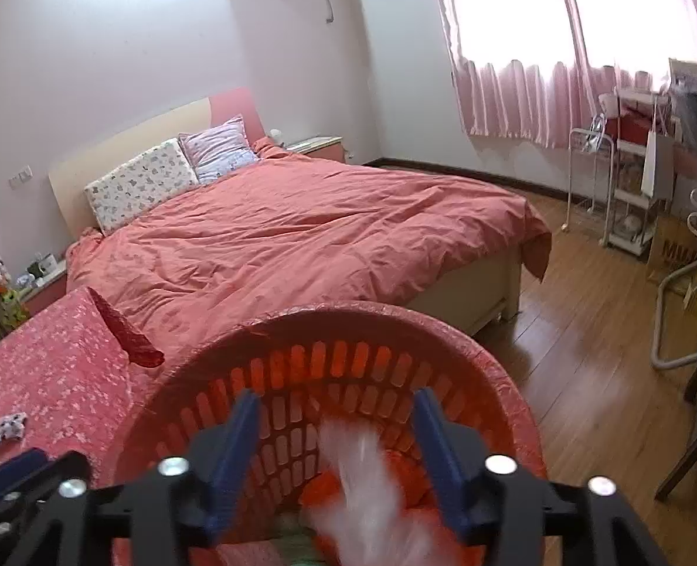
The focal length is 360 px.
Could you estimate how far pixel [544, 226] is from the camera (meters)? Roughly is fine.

Roughly 0.98 m from the viewpoint.

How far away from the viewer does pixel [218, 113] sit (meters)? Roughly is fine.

Somewhere near 2.15 m.

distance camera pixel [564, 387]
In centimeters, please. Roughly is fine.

It's roughly 92 cm from the lens.

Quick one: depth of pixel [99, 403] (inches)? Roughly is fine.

Maybe 10 in.

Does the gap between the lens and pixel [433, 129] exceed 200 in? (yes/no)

No

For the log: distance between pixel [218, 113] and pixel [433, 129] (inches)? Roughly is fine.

Roughly 62 in.

